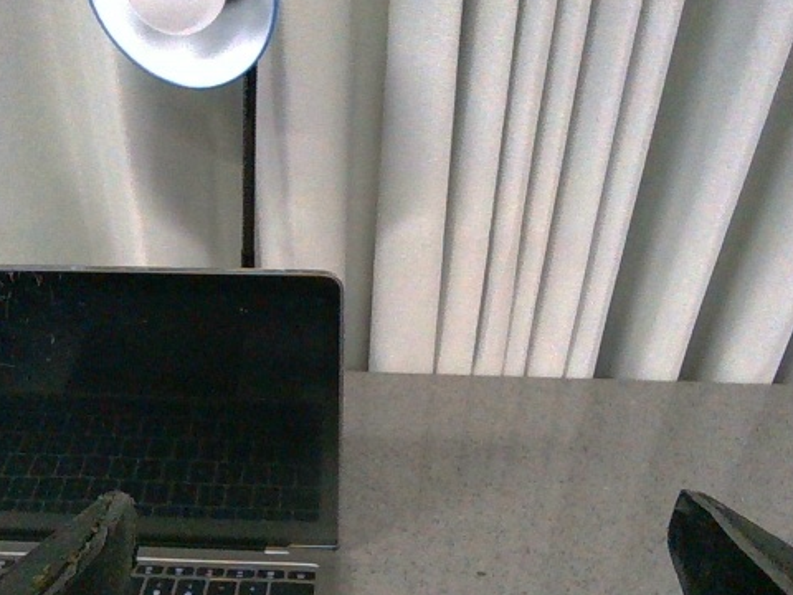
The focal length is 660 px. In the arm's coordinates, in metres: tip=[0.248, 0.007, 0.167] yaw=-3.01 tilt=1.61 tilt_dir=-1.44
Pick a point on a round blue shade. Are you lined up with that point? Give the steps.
Round blue shade: at (190, 60)
Where the gripper would land if lowered straight down: below the image
Error right in the image ≈ -0.097 m
Error up in the image ≈ 0.359 m
Image right, in the arm's axes = (cos(yaw), sin(yaw)) = (cos(-3.01), sin(-3.01)) = (-0.991, -0.131)
Image up, in the arm's axes = (-sin(yaw), cos(yaw)) = (0.131, -0.991)
Move = error right × image right + error up × image up = -0.097 × (-0.991, -0.131) + 0.359 × (0.131, -0.991) = (0.143, -0.343) m
Goal = tip + move = (0.248, 0.007) + (0.143, -0.343) = (0.391, -0.336) m
Distance to move = √(0.143² + (-0.343)²) = 0.372 m
Lined up (within 0.02 m)? 0.372 ≥ 0.02, so no
